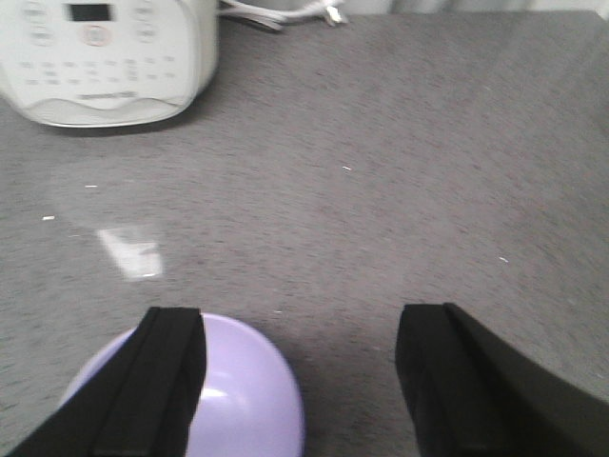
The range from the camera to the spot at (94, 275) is 14.1 inches.
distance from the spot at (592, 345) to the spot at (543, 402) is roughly 14.8 inches
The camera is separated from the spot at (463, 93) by 21.5 inches.
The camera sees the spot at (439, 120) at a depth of 20.2 inches.
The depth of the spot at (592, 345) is 15.2 inches.
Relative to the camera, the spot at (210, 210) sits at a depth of 16.0 inches.
